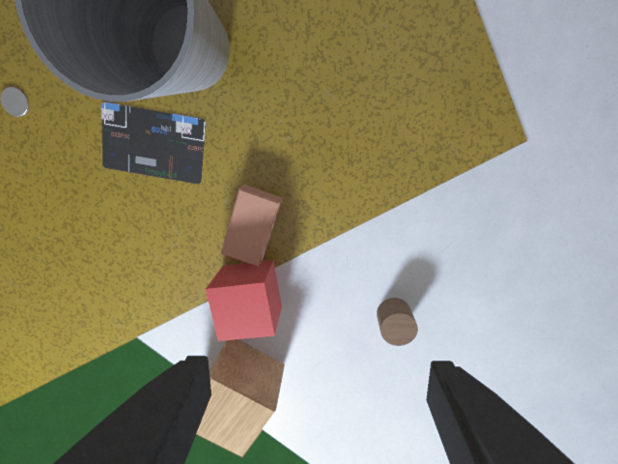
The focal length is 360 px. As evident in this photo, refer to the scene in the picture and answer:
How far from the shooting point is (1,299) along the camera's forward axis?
354 mm

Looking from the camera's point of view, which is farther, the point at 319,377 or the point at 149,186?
the point at 319,377

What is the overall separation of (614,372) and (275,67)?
0.41 meters

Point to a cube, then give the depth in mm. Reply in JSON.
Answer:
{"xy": [240, 395], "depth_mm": 297}

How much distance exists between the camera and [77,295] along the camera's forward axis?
1.142ft

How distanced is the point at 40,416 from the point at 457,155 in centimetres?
69.5

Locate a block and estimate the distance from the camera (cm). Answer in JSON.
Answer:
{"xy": [251, 225], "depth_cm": 29.5}

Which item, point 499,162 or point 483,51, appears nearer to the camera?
point 483,51

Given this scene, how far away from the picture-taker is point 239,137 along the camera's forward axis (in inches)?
11.59

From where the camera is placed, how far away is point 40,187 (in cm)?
31.7

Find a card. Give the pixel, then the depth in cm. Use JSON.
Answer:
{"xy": [153, 143], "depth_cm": 29.9}

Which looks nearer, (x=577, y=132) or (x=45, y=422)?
(x=577, y=132)

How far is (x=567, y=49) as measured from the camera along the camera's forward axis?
0.26m

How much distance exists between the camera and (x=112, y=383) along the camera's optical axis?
67.7 cm

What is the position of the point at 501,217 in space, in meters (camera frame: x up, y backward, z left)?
(0.012, -0.303, -0.163)

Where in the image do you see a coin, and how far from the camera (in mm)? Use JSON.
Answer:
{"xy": [14, 101], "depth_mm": 294}

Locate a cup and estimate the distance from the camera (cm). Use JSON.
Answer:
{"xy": [127, 44], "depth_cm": 24.6}

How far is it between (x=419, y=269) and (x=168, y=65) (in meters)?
0.27

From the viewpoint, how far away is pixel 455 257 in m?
0.32

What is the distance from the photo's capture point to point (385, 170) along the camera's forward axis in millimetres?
296

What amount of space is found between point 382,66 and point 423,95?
0.04 meters

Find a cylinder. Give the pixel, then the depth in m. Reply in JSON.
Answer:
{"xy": [396, 322], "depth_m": 0.306}

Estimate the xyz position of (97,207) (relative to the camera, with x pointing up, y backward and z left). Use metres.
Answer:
(0.022, -0.320, 0.189)
